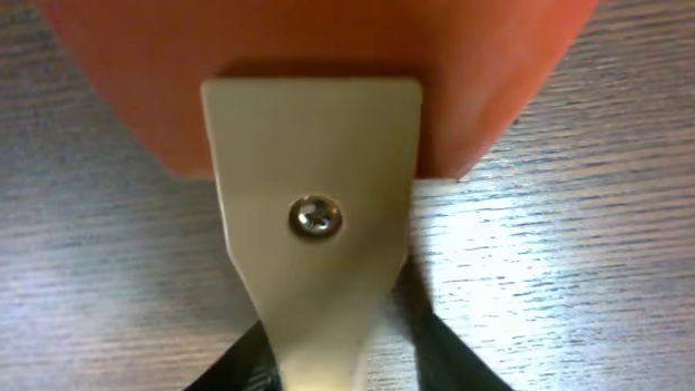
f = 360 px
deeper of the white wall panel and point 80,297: no white wall panel in this image
